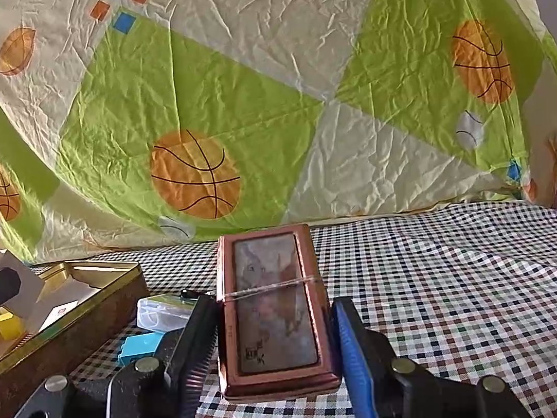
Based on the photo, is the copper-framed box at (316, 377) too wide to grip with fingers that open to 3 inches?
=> No.
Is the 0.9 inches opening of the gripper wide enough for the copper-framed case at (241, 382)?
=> No.
